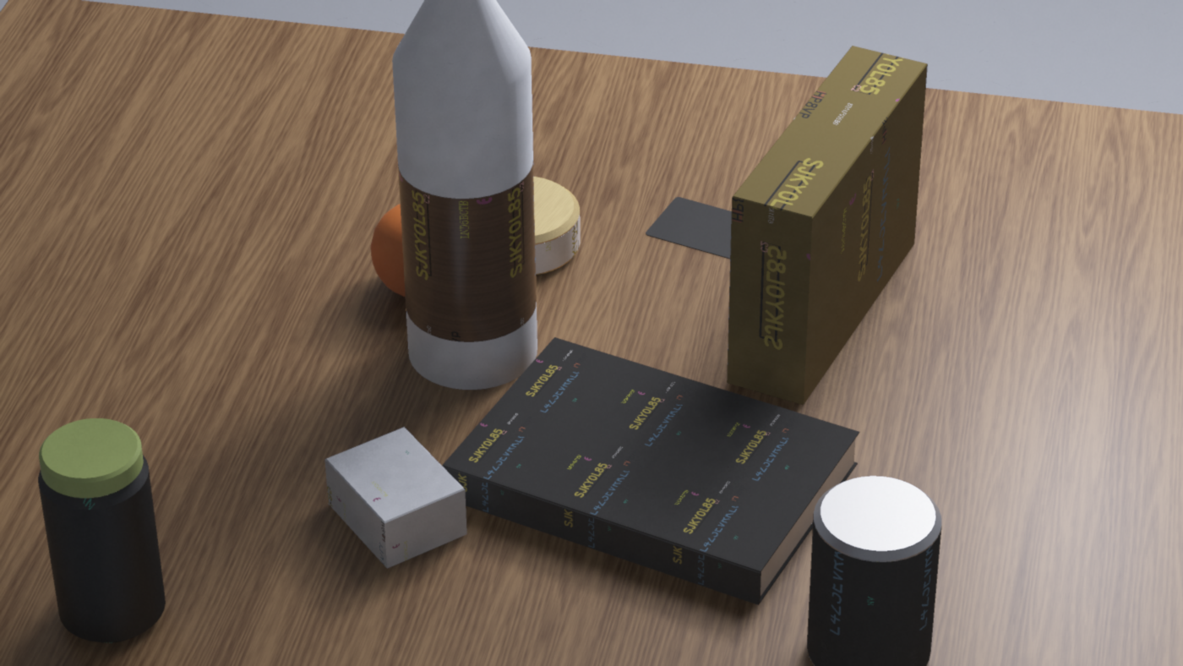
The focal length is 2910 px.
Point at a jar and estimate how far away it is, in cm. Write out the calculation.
Pixel: (100, 530)
Opposite edges: (85, 420), (117, 641)
Span in the image = √((117 − 85)² + (641 − 420)²) = 223 px
Physical span ≈ 13.8 cm
Distance from the camera = focal length × physical span / span in the image = 2910 × 13.8 / 223 = 180.1 cm
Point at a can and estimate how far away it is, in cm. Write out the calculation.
Pixel: (873, 575)
Opposite edges: (810, 569), (937, 575)
Span in the image = √((937 − 810)² + (575 − 569)²) = 127 px
Physical span ≈ 7.3 cm
Distance from the camera = focal length × physical span / span in the image = 2910 × 7.3 / 127 = 167.3 cm
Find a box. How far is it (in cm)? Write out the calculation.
Pixel: (824, 223)
Opposite edges: (727, 359), (927, 69)
Span in the image = √((927 − 727)² + (359 − 69)²) = 352 px
Physical span ≈ 24.7 cm
Distance from the camera = focal length × physical span / span in the image = 2910 × 24.7 / 352 = 204.2 cm
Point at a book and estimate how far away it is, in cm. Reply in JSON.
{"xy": [653, 468], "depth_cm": 184.1}
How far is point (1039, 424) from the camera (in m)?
1.917
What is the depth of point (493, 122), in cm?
183.0
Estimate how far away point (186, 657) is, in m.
1.744
